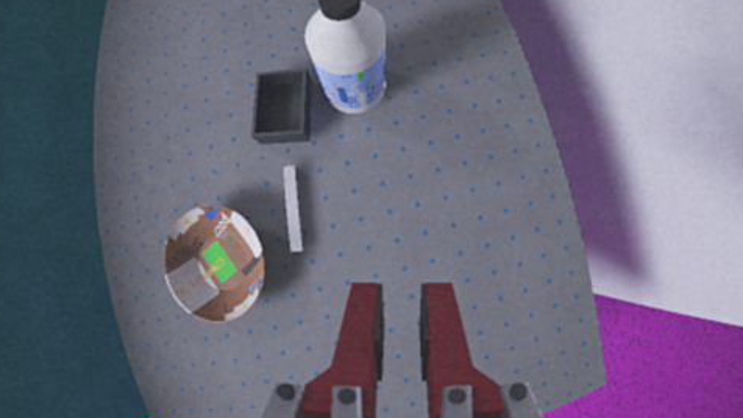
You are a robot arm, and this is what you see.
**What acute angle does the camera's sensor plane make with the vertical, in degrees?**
85

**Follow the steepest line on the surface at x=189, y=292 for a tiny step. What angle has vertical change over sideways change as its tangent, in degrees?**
44

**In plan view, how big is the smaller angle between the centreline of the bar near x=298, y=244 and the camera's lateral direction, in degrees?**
84

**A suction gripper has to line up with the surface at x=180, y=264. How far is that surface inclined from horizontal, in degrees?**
43

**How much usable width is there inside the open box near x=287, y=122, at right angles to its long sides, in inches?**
2

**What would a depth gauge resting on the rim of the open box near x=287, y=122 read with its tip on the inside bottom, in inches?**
1

